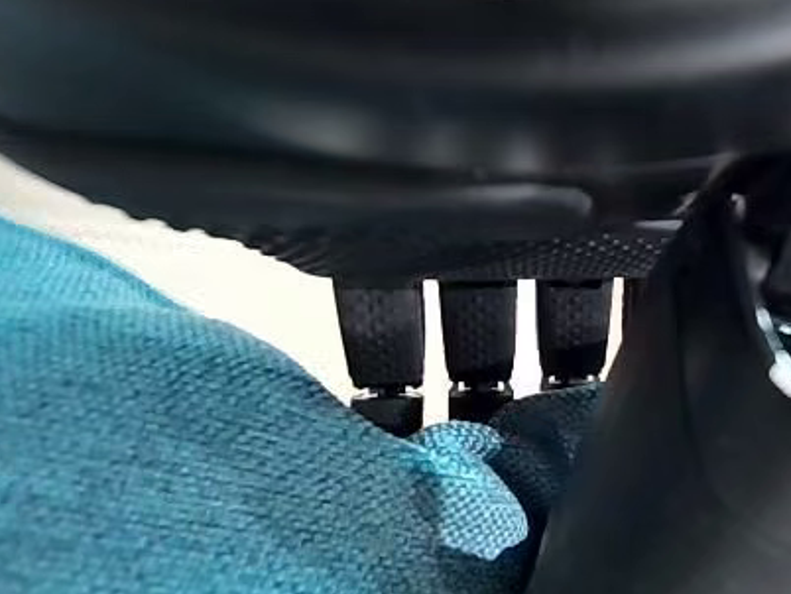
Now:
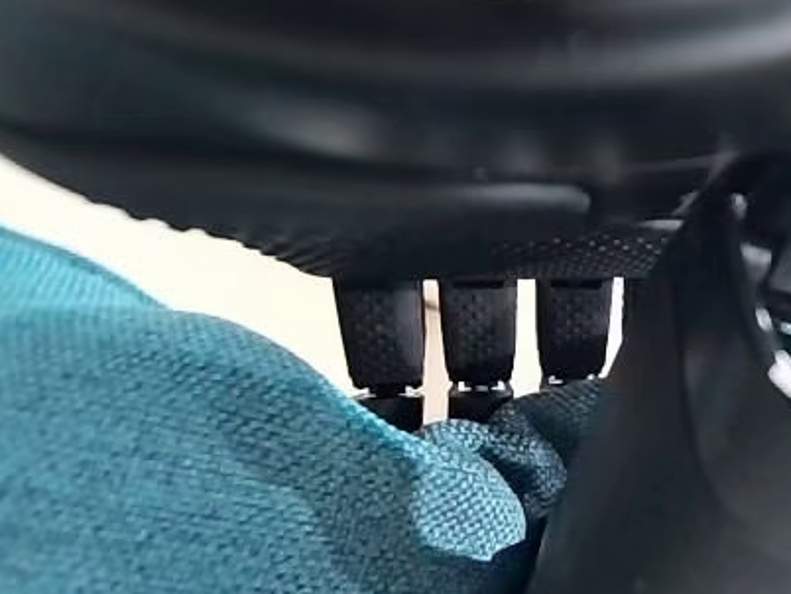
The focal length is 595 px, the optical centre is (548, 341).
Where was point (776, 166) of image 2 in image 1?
on the gripper
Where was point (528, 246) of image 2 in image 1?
on the gripper
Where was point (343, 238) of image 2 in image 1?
on the gripper
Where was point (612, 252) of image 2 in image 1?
on the gripper
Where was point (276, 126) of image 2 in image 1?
on the gripper
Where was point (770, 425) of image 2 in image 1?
on the gripper
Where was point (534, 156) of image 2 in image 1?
on the gripper
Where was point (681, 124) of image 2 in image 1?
on the gripper
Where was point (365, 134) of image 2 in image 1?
on the gripper
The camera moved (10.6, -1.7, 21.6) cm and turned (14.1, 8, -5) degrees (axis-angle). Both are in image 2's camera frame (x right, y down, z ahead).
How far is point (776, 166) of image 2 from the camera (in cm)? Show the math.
Match in image 1: it moves with the camera, so can't triangulate
Depth ≈ 7.2 cm
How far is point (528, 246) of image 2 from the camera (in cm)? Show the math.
Match in image 1: it moves with the camera, so can't triangulate
Depth ≈ 9.7 cm
